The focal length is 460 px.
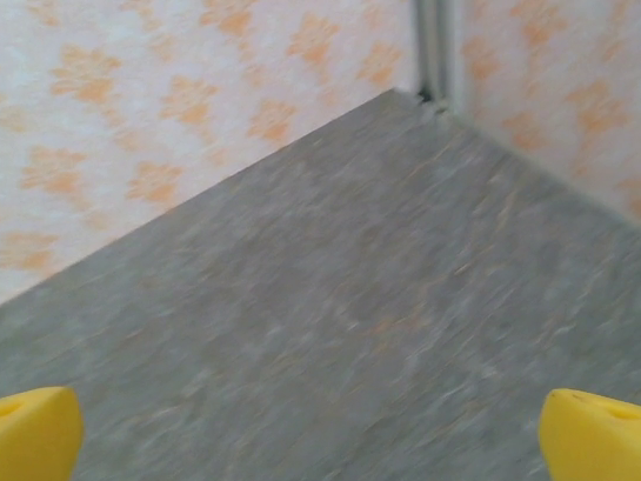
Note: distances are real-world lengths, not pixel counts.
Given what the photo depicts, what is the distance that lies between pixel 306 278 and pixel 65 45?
0.278m

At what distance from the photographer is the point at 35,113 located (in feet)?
1.273

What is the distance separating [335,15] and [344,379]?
360mm

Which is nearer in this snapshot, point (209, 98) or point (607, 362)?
point (607, 362)

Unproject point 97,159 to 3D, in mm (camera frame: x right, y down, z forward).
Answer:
(-216, -78, 436)

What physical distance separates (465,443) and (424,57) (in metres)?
0.422

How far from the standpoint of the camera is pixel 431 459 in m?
0.280

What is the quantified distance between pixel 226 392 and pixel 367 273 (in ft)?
0.475

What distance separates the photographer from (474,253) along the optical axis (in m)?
0.373

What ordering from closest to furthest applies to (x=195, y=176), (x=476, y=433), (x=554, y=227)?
(x=476, y=433) → (x=554, y=227) → (x=195, y=176)

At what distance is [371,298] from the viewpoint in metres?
0.366

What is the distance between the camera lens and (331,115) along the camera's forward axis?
53.9cm

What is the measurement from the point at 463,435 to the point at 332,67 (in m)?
0.388

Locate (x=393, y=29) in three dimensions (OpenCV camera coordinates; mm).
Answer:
(81, -236, 514)

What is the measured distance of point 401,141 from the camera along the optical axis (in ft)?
1.599

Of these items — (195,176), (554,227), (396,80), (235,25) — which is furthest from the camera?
(396,80)

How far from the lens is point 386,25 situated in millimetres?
505

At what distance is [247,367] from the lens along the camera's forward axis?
0.349 meters

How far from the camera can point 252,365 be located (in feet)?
1.147

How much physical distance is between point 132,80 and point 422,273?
1.012ft

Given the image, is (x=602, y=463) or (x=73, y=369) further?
(x=73, y=369)

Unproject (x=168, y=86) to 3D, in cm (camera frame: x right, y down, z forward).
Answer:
(-14.4, -14.6, 43.0)

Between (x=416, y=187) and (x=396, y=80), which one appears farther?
(x=396, y=80)
